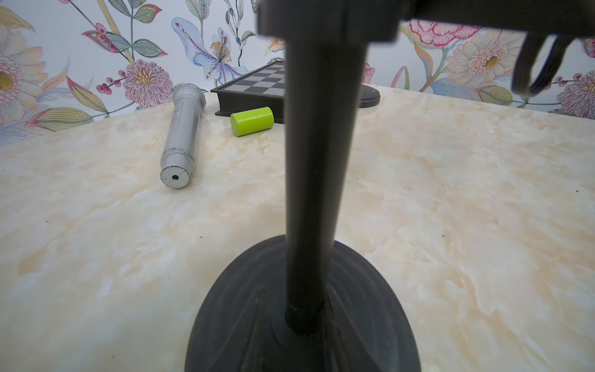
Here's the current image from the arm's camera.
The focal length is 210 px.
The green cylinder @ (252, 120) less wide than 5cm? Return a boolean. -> true
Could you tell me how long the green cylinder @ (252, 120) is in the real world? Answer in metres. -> approx. 0.06m
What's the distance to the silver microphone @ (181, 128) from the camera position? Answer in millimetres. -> approx. 252mm
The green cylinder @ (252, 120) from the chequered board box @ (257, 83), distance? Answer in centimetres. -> approx. 13cm
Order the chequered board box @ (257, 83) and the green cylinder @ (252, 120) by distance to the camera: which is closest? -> the green cylinder
